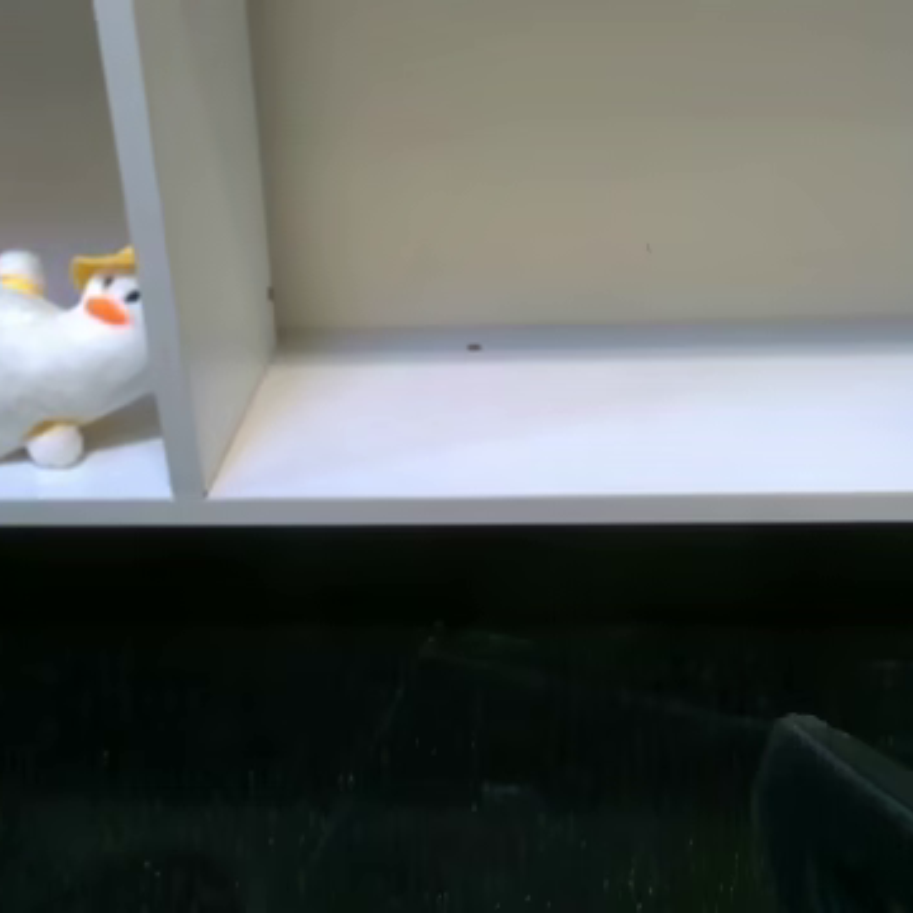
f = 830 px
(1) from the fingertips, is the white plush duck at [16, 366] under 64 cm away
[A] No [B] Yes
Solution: B
